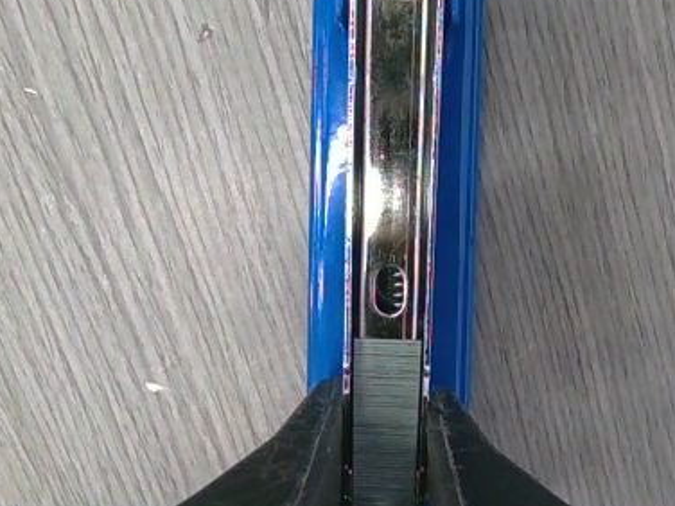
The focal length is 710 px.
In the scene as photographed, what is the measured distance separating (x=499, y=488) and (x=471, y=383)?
0.072 m

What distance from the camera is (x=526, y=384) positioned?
15.5 centimetres

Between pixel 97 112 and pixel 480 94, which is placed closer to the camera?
pixel 480 94

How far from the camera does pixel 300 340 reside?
6.31 inches

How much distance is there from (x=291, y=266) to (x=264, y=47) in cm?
4.6

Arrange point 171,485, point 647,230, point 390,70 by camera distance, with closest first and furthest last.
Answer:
point 390,70
point 647,230
point 171,485

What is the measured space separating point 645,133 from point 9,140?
0.136 m

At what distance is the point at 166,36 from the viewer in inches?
6.06

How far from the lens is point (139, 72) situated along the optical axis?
15.6 centimetres

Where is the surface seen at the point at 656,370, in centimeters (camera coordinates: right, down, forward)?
(7.1, 2.6, 15.0)

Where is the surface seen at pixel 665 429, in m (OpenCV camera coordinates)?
(0.075, 0.040, 0.152)

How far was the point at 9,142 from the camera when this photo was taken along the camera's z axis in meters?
0.162

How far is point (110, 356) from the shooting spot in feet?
0.549

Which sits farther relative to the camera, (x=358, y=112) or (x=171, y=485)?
(x=171, y=485)

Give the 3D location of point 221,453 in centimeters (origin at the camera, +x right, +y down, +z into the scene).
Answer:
(-2.8, 4.8, 16.8)

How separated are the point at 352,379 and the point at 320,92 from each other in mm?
56

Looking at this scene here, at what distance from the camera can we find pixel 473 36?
0.134 meters

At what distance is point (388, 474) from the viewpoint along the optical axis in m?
0.128

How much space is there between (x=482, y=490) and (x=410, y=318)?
4.7cm

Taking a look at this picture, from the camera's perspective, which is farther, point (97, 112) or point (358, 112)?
point (97, 112)

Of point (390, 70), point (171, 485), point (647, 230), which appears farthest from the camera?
point (171, 485)

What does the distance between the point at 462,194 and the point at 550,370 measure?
1.84 inches

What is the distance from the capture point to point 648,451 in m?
0.153
